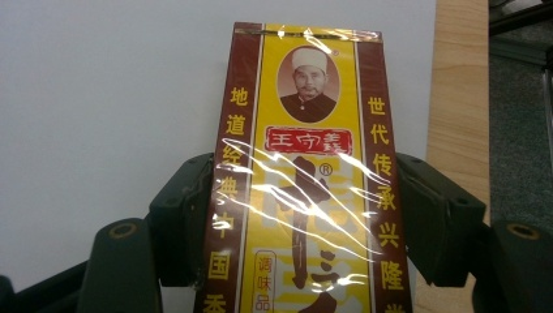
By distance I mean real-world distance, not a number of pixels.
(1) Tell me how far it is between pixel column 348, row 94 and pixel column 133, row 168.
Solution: About 94 mm apart.
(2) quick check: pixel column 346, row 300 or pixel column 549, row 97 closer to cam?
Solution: Pretty sure it's pixel column 346, row 300.
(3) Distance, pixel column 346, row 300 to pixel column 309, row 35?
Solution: 89 mm
